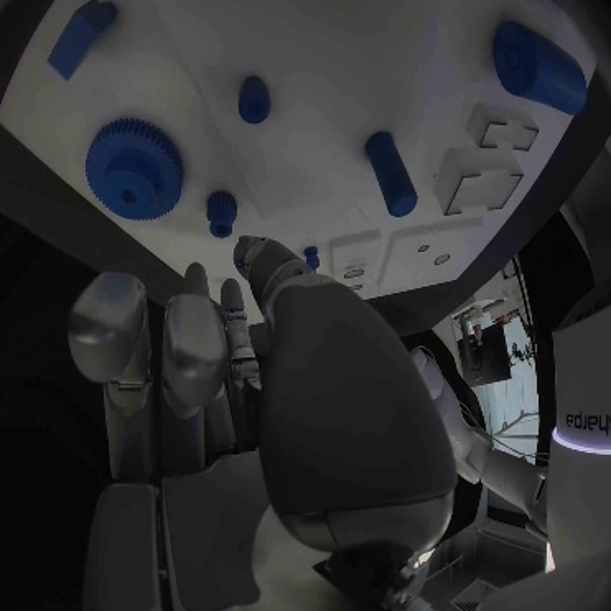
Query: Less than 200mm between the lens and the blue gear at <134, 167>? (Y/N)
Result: Y.
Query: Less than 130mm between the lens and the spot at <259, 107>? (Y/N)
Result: Y.
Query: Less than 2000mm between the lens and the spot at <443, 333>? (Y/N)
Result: Y.
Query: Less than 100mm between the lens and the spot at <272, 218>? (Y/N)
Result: N.
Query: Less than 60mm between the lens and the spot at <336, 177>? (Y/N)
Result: N.
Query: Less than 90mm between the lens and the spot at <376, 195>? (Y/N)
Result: N.
